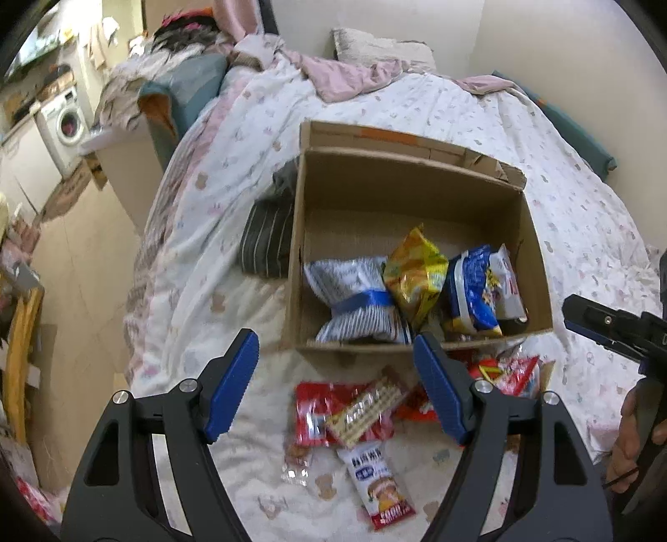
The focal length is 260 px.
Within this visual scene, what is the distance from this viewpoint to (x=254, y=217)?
0.985 ft

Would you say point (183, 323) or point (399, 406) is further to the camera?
point (183, 323)

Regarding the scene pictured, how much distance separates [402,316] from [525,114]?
3.680ft

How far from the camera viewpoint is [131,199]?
2.129ft

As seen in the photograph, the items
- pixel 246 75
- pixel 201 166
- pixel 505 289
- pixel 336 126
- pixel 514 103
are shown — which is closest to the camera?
pixel 505 289

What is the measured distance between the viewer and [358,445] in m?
0.199

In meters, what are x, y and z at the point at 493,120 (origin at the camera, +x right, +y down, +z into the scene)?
(0.618, -0.575, 0.741)

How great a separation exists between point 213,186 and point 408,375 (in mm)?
363

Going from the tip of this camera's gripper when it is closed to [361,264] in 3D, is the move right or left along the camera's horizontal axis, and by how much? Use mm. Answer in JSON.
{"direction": "right", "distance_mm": 26}

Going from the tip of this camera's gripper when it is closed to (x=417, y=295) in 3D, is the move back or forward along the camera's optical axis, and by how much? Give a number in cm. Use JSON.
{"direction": "forward", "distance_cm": 9.5}

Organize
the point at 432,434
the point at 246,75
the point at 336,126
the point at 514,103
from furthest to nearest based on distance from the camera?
1. the point at 514,103
2. the point at 246,75
3. the point at 336,126
4. the point at 432,434

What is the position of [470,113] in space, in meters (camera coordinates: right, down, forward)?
(0.477, -0.544, 0.698)

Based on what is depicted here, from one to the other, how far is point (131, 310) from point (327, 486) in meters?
0.366

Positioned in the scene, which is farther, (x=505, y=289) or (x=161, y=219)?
(x=161, y=219)

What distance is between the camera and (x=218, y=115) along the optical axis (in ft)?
1.201

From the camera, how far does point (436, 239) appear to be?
330 millimetres

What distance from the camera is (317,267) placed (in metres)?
0.254

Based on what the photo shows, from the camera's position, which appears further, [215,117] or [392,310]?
[215,117]

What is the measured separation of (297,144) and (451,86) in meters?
0.779

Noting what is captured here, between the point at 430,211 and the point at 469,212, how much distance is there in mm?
60

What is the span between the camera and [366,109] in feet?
1.933

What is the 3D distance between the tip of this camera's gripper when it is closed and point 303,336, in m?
0.141

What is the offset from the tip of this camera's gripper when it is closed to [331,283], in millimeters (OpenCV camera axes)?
(-4, -19, 119)

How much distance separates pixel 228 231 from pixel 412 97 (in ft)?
2.326

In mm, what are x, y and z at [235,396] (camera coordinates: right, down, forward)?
(-37, 48, 81)

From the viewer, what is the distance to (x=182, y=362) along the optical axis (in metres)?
0.241

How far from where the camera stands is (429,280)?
0.757 feet
